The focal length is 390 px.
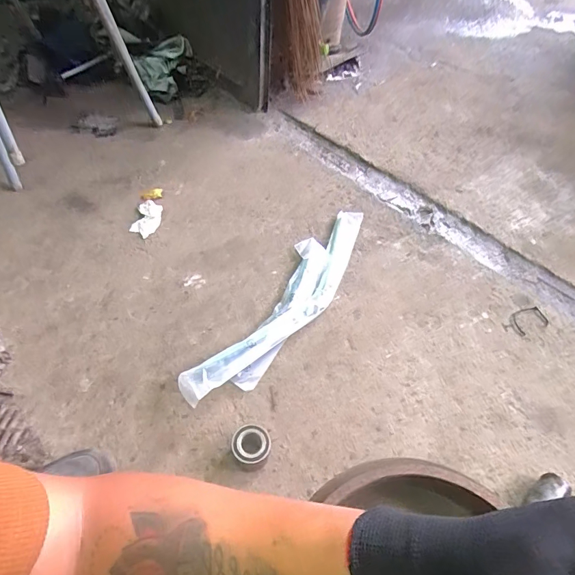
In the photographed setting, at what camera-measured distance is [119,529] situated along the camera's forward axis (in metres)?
0.225

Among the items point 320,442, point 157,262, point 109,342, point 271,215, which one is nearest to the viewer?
point 320,442

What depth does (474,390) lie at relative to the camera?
2.236 feet

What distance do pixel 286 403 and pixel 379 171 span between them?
71.2 cm

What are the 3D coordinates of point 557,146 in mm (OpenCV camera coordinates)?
(786, -406, 1185)

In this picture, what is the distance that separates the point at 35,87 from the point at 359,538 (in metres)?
1.439

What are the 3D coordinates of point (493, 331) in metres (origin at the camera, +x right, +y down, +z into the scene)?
(0.405, 0.090, 0.771)

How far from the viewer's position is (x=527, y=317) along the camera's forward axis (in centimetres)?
79.5

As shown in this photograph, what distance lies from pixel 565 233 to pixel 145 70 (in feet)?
4.200

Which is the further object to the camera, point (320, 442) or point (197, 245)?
point (197, 245)

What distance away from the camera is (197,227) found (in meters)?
0.877

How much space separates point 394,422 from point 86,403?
50.5 cm

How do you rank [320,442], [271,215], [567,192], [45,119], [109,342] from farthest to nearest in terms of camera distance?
[45,119] > [567,192] > [271,215] > [109,342] > [320,442]

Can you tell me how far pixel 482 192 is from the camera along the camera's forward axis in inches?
40.93

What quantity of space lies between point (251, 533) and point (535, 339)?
2.448 feet

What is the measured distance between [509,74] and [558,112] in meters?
0.271

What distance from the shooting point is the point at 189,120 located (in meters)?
1.169

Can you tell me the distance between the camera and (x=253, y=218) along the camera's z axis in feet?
3.006

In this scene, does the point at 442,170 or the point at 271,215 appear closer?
the point at 271,215

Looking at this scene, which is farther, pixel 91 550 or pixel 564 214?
pixel 564 214

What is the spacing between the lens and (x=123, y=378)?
642 millimetres

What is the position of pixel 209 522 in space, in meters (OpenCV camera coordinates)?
(-0.048, 0.143, 0.226)

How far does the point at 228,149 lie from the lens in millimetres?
1086
